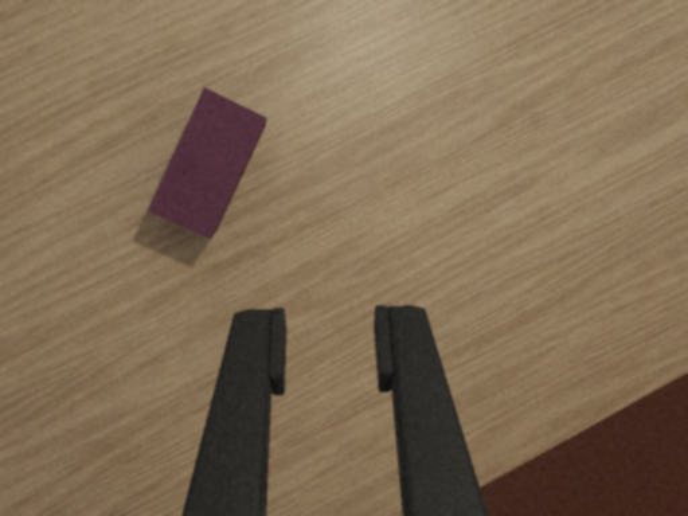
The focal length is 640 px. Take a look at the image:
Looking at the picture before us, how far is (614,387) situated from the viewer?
1.681 feet

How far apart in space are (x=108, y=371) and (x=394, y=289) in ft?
0.71

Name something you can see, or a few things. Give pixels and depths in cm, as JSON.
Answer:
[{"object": "block", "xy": [207, 164], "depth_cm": 39.1}]

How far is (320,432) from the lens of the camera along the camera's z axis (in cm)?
48.4

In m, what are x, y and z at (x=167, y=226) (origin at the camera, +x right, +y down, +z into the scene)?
(-0.125, -0.022, 0.450)

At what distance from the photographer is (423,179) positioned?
1.544 feet

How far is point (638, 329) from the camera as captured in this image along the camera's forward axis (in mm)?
509

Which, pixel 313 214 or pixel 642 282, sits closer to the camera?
pixel 313 214

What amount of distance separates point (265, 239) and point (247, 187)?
40mm

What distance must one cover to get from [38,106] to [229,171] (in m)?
0.15

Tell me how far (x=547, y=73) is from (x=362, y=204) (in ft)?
0.56

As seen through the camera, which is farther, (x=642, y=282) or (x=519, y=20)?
(x=642, y=282)

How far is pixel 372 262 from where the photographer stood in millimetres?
473

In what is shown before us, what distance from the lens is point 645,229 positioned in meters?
0.50

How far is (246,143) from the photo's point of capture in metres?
0.39

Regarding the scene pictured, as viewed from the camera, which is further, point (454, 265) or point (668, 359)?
point (668, 359)

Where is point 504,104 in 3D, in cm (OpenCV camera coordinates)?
(11.9, -11.4, 47.2)

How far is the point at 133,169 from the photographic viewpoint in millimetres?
442
